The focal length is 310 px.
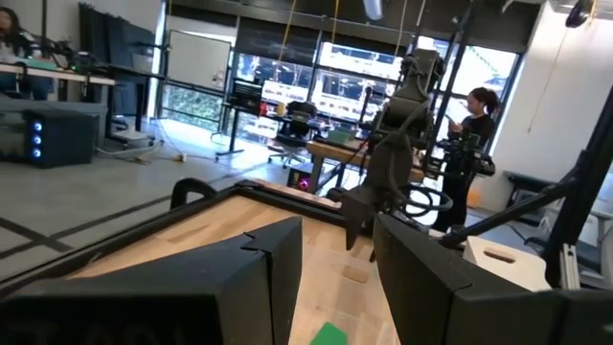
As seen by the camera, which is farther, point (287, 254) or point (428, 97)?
point (428, 97)

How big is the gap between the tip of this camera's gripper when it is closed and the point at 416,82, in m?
0.513

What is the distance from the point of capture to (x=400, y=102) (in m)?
0.505

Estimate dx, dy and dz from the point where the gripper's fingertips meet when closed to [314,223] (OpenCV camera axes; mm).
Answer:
(2, 93, 616)

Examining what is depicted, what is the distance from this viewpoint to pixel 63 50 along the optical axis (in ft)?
10.307

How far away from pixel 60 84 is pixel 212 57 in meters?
1.937

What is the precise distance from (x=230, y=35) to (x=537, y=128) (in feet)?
14.347

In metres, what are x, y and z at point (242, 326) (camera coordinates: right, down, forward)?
(-0.010, 0.022, 0.044)

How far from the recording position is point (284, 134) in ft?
12.344

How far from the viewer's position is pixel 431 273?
65 millimetres

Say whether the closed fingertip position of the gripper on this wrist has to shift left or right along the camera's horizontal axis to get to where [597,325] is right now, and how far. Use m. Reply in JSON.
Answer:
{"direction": "right", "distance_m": 0.023}

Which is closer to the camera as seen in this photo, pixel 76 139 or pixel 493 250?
pixel 493 250

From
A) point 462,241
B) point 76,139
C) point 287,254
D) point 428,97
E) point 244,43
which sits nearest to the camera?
point 287,254

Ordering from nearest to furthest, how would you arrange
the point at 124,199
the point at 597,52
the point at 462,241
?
the point at 462,241
the point at 124,199
the point at 597,52

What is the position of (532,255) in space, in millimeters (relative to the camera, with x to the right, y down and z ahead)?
(432, 155, 595)

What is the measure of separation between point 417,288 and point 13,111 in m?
3.689

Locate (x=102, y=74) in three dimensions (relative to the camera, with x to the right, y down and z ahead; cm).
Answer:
(-236.0, -115.7, 350.5)

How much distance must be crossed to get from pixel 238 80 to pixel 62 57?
190.8 cm

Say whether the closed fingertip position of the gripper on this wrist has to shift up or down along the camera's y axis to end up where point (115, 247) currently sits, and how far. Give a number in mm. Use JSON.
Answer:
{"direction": "down", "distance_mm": 86}

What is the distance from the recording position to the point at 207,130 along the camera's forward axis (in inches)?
183.55

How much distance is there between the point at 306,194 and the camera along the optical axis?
35.69 inches

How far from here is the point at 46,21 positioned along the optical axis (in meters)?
3.442

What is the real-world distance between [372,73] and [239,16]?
2.158 m

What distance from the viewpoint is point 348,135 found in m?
2.306

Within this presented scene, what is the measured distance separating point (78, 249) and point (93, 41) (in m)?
4.429

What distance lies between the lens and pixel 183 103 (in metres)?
4.719

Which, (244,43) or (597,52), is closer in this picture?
(597,52)
